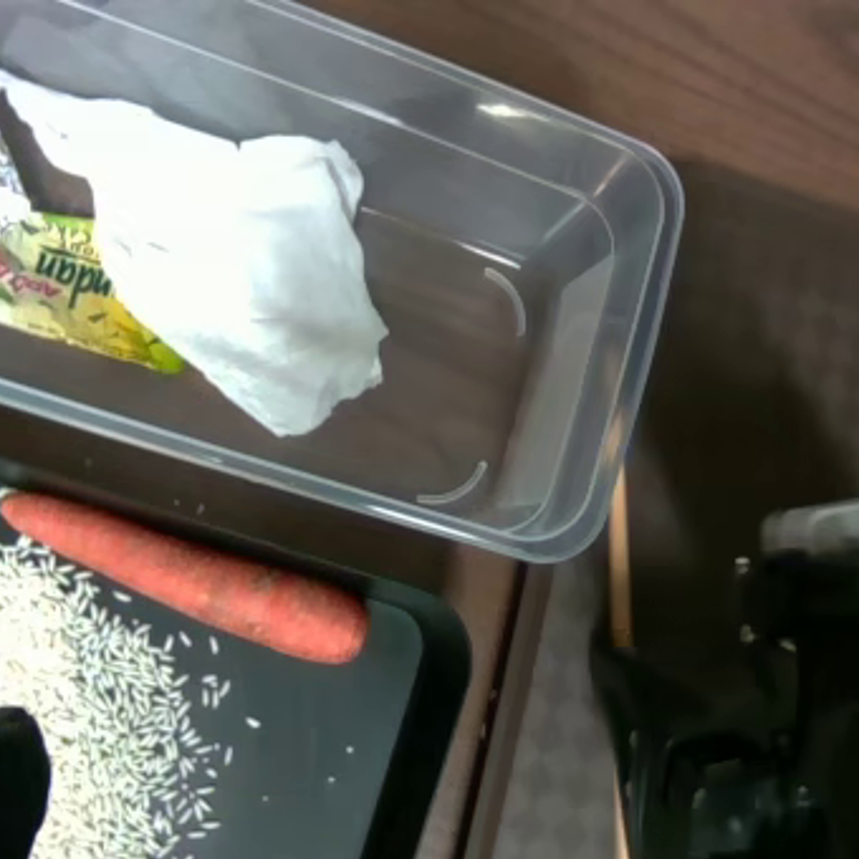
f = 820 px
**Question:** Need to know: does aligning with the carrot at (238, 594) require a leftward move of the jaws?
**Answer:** yes

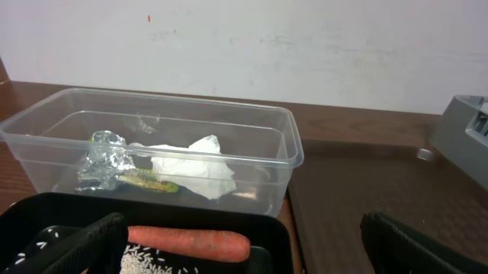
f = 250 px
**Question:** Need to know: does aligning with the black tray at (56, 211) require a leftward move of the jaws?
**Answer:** yes

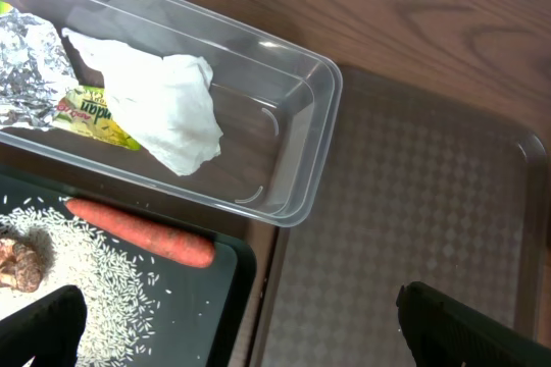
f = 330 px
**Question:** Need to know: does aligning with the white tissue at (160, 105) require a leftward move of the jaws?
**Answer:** yes

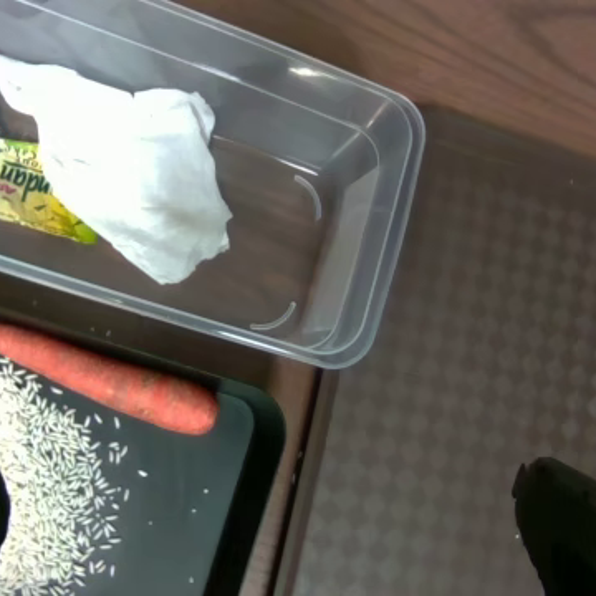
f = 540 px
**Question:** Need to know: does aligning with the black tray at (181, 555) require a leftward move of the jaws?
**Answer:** yes

